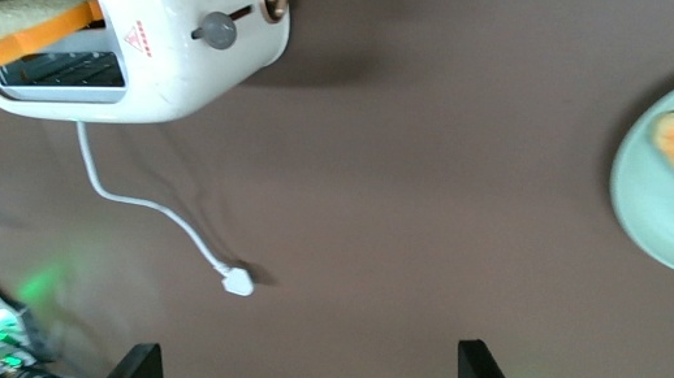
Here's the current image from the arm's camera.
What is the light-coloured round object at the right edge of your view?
A pale green plate
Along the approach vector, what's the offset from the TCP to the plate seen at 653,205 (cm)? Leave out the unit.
26.2
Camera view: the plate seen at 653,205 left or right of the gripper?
right
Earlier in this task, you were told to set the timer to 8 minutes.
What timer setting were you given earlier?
8 minutes
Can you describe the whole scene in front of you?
A white appliance with a grey knob sits at the upper left of a brownish surface, with its white cord and plug lying loose below it. A pale green plate holding a bit of food is partly visible on the right. Two dark gripper fingers show at the bottom edge, and green lights glow at the lower left.
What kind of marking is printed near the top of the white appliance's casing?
A red warning triangle with red characters
